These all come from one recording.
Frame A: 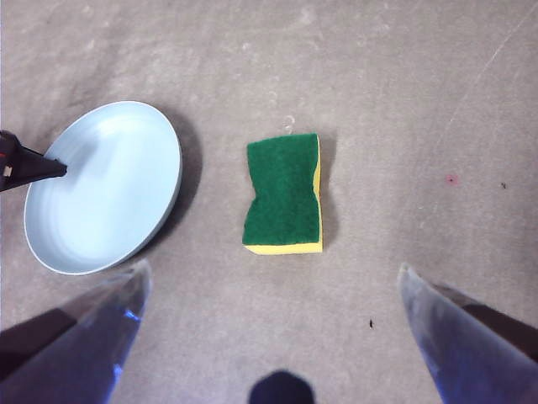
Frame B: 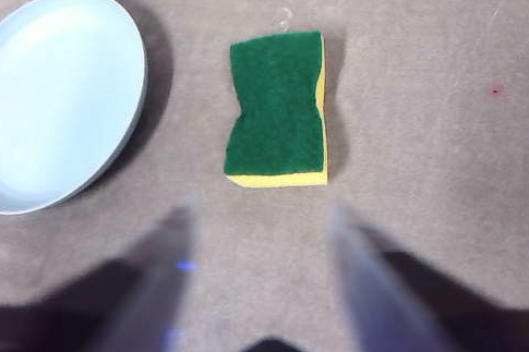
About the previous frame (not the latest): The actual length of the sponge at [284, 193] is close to 10.2 cm.
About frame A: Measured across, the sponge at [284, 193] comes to 5.8 cm.
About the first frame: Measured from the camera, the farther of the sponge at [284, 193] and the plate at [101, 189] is the plate.
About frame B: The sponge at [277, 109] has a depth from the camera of 32.0 cm.
